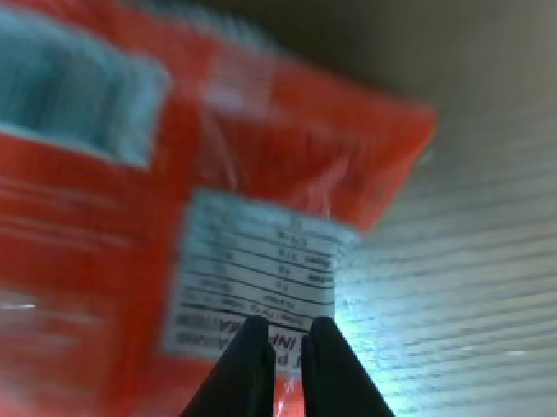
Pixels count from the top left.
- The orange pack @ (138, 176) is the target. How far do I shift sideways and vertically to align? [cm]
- Left 3.3 centimetres, up 1.3 centimetres.
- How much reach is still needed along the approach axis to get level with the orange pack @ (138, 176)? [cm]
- Approximately 4.0 centimetres.
